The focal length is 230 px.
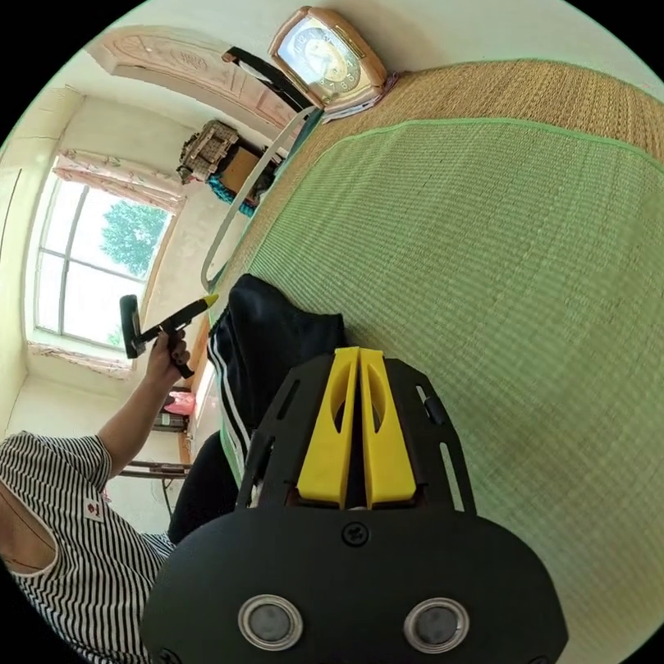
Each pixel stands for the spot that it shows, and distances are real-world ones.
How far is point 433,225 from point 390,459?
0.232m

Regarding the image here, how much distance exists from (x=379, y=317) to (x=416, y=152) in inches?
10.05

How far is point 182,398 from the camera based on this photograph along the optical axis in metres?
2.843

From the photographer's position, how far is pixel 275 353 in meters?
0.331

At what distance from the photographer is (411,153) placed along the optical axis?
10.65 inches

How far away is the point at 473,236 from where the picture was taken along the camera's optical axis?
0.180m

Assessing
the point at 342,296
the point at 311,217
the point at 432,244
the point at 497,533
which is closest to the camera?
the point at 497,533

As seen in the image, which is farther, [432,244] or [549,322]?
[432,244]

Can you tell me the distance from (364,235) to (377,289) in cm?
9.4

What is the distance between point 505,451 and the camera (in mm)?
117

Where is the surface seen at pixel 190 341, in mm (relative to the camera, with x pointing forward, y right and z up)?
(3037, -2048, -99)

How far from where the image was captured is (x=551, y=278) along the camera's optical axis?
0.397 ft

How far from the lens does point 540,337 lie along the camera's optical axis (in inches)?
4.75

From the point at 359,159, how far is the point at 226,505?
0.702m

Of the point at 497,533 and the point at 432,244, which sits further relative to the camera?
the point at 432,244

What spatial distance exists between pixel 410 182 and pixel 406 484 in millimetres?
324

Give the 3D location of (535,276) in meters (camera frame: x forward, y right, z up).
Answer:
(0.131, 0.153, 0.048)

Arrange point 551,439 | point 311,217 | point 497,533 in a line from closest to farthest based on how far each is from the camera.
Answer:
point 497,533
point 551,439
point 311,217

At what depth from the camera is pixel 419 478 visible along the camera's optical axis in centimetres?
5.5

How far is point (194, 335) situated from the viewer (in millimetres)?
3040

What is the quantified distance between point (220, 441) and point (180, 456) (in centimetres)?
345.9

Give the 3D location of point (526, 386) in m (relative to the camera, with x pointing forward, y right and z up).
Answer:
(0.121, 0.134, -0.035)

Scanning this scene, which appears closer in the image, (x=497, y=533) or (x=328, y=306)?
(x=497, y=533)
